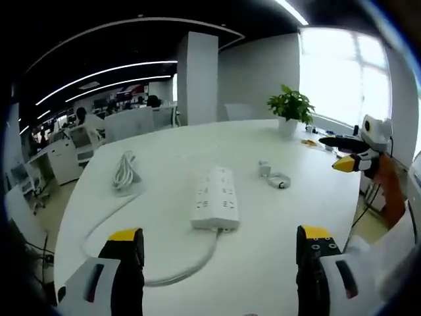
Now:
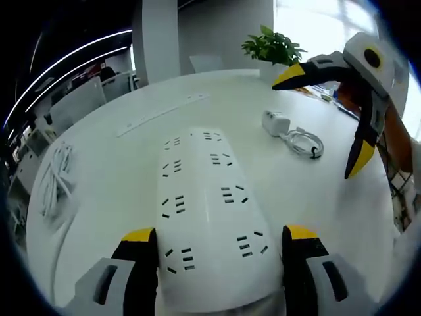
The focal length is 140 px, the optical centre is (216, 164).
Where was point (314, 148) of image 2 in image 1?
[281, 183]
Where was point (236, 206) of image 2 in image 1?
[225, 195]
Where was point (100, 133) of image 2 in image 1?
[157, 154]
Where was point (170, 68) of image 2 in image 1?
[208, 108]
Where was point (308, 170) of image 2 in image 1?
[272, 194]
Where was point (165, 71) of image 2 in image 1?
[203, 109]
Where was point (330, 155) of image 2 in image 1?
[295, 189]
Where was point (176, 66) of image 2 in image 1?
[213, 106]
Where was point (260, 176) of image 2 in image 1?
[243, 192]
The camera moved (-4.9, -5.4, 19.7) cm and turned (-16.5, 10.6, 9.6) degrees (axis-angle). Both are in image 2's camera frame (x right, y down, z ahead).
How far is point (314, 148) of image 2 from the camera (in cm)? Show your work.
In image 1: (281, 183)
Lens distortion: too large to triangulate
Estimated depth ≈ 18.8 cm
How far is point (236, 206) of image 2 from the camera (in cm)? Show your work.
In image 1: (225, 195)
Lens distortion: small
With the camera's turn undone = (225, 195) rotated by (16.5, -10.6, -9.6) degrees = (201, 155)
Shift in y = 155 - 206 = -51 px
Pixels from centre = 155 - 164 = -9 px
Depth = (focal length * move down - pixels from centre * move ahead) / shift = (140 * (-5.4) - (-9) * 19.7) / (-51) = (-756 - (-177.3)) / (-51) = -578.7 / (-51) = 11.3 cm
